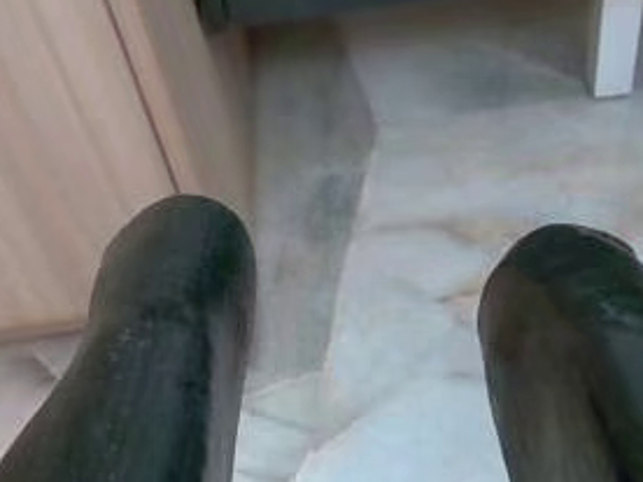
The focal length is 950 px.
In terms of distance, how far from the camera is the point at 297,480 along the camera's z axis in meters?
0.726

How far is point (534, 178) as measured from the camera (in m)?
0.892

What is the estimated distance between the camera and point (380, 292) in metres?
0.831

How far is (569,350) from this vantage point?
0.080 meters

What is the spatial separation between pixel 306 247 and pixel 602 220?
10.50 inches

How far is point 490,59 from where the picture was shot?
100.6cm

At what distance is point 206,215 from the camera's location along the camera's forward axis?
9.9 cm

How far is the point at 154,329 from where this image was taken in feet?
0.240

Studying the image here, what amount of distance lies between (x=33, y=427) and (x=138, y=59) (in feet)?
1.657

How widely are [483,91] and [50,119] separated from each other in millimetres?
523

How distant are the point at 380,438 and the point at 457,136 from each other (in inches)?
13.36

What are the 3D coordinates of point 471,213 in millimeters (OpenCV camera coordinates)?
(136, -26, 874)

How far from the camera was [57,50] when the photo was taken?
53.9cm

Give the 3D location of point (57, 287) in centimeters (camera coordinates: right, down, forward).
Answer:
(-20.0, 3.5, 70.9)

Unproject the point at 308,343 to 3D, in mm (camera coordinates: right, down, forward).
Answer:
(-12, 87, 806)

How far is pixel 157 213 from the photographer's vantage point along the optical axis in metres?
0.102

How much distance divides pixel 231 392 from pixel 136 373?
0.024 m

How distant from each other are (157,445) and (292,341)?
2.463 feet
